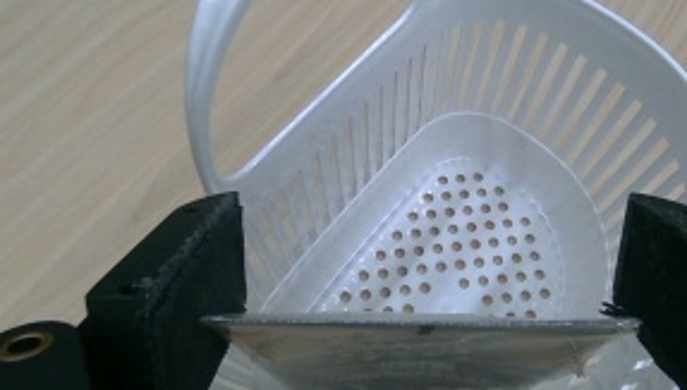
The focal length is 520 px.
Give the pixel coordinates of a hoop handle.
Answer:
[240,10]

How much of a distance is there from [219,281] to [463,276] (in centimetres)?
15.4

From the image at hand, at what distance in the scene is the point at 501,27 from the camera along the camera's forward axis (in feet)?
0.594

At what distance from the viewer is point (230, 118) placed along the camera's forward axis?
27.1cm

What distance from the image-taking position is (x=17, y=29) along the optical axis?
0.303m

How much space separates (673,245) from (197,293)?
0.245 feet

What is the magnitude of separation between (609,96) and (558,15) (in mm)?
33

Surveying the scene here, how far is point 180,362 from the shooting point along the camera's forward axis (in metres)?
0.074

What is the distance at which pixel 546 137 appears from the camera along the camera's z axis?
210 mm

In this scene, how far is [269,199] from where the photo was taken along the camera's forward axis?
0.500 ft

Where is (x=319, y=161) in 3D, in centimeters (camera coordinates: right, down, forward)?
(-0.7, -1.1, 16.5)

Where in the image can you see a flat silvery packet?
(405, 364)

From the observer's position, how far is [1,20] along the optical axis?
30.7 cm

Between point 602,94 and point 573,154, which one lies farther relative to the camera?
point 573,154

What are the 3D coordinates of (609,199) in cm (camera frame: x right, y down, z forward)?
(10.3, 0.2, 19.3)

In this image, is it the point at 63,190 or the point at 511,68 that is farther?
the point at 63,190

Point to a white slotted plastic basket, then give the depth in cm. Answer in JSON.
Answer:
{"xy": [549, 118], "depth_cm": 20.2}

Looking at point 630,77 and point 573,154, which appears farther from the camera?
point 573,154

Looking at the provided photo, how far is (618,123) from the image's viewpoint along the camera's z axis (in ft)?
0.573
